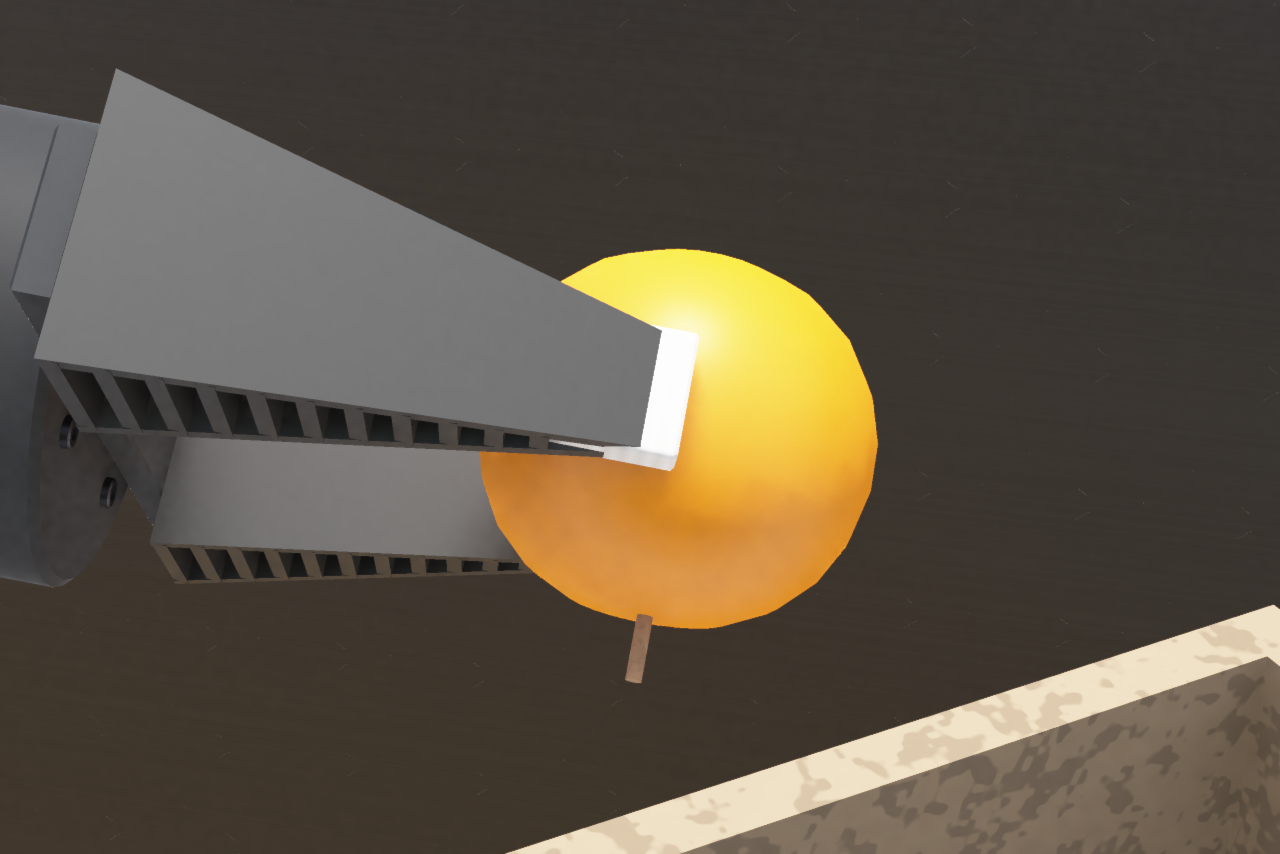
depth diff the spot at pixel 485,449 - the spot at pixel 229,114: -36 cm
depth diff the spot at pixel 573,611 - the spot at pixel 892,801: 55 cm
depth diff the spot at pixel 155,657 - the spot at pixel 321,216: 50 cm
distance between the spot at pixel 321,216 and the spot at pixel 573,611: 46 cm
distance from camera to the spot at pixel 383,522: 36 cm
